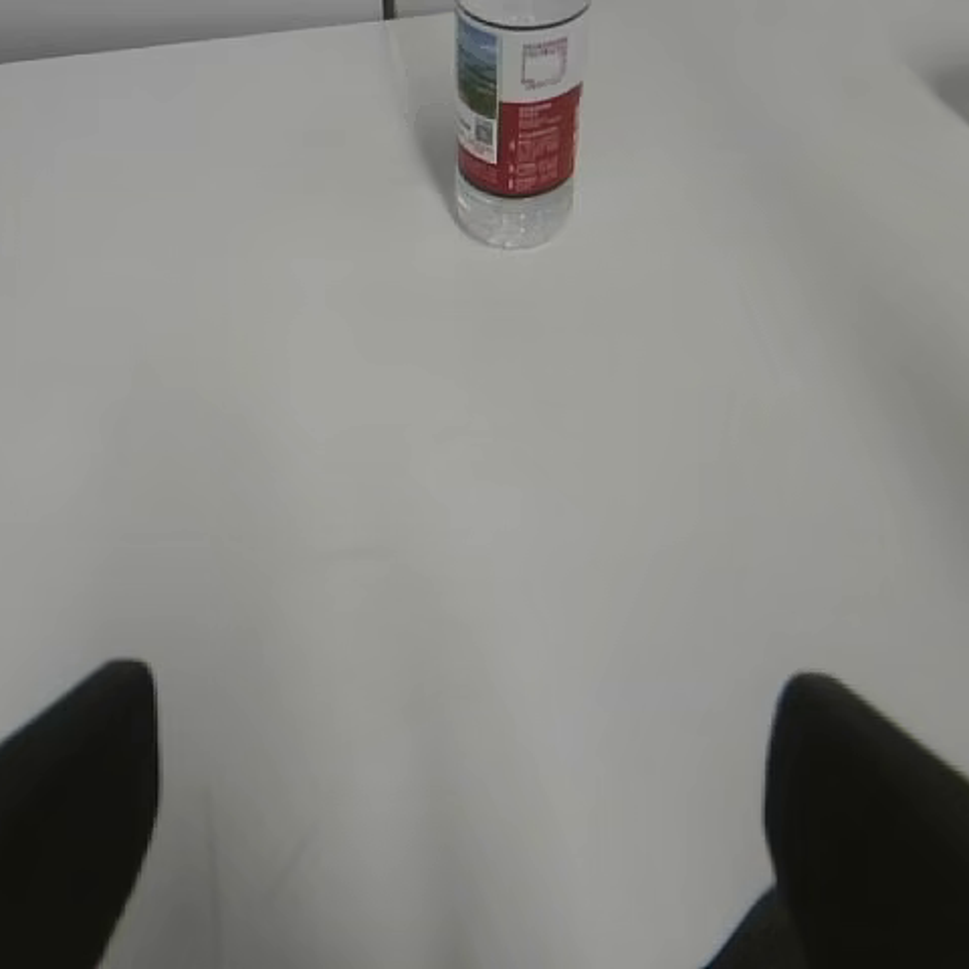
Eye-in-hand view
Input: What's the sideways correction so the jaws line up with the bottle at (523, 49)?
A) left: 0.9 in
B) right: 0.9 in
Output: B) right: 0.9 in
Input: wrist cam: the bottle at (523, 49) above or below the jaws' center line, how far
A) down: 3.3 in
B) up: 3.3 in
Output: B) up: 3.3 in
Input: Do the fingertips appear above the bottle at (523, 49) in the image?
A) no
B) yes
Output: A) no
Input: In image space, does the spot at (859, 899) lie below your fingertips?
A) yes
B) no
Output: A) yes
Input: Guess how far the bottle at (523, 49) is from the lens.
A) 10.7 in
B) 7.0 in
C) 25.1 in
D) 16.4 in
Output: D) 16.4 in
